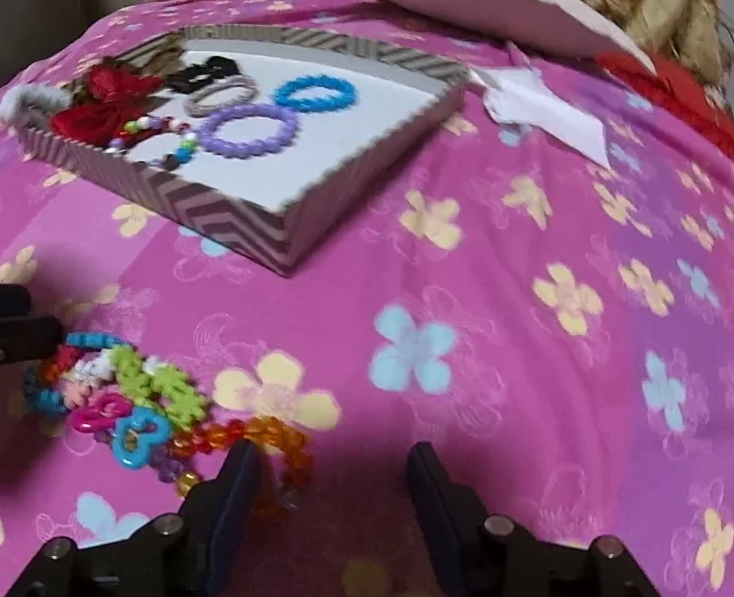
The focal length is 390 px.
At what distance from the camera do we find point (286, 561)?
0.098m

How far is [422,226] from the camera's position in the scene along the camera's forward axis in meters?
0.187

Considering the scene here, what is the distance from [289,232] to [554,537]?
14.9cm

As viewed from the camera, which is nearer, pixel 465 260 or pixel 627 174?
pixel 465 260

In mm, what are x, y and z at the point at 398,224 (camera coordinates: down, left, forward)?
(-35, -15, 183)

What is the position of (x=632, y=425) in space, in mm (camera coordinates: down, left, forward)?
(51, -120, 137)

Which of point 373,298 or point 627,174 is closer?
point 373,298

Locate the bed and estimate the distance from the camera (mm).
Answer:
[536,361], 150 mm

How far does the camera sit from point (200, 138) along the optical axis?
8.60 inches

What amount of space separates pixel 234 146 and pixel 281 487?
0.189 m

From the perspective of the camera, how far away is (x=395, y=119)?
0.830ft

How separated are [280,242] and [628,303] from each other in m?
0.181

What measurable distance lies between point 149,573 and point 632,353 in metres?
0.207

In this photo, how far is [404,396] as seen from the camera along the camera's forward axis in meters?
0.136

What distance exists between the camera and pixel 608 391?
0.145m

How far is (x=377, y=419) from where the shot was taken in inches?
5.11

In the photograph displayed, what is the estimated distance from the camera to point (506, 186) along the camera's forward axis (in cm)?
21.9

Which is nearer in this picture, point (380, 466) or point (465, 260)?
point (380, 466)
